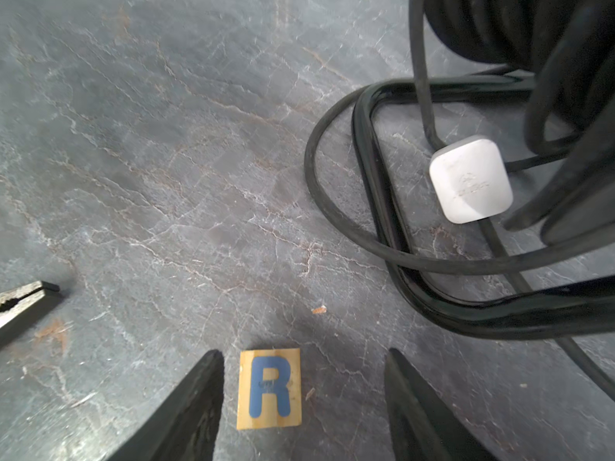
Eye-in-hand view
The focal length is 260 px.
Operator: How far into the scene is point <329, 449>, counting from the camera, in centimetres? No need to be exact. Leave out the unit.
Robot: 13
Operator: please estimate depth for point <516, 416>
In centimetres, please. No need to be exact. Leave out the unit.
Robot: 15
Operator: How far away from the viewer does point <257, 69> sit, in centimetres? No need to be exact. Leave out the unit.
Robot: 23
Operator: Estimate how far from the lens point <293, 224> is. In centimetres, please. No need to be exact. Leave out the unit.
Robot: 18
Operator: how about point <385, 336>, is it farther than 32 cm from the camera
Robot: no
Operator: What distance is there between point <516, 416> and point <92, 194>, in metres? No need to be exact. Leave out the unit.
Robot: 0.28
